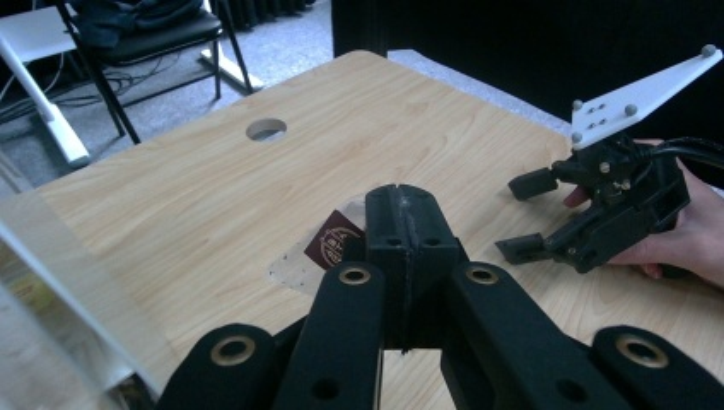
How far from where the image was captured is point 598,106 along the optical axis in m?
0.260

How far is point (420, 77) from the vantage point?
550 mm

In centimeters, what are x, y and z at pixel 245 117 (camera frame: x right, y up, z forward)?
(-15.2, 11.4, 47.9)

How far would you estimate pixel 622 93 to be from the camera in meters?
0.253

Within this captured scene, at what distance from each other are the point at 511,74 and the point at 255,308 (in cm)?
121.2

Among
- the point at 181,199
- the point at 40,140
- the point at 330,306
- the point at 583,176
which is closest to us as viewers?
the point at 330,306

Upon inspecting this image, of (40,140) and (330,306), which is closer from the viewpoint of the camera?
(330,306)

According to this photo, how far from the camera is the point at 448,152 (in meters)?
0.429

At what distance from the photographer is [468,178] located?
399mm

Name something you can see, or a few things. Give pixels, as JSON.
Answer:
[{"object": "small clear packet", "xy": [332, 246]}]

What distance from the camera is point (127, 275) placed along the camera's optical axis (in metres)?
0.314

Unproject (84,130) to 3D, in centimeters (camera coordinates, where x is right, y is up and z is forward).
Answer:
(-115.4, 31.0, 152.7)

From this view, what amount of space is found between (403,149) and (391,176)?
1.96 inches

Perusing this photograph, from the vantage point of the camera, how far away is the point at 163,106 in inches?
63.84

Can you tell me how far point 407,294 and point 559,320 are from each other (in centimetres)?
25.8

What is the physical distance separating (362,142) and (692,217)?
30.7 centimetres

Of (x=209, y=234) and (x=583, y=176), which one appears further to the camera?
(x=209, y=234)

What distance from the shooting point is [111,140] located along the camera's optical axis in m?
1.476
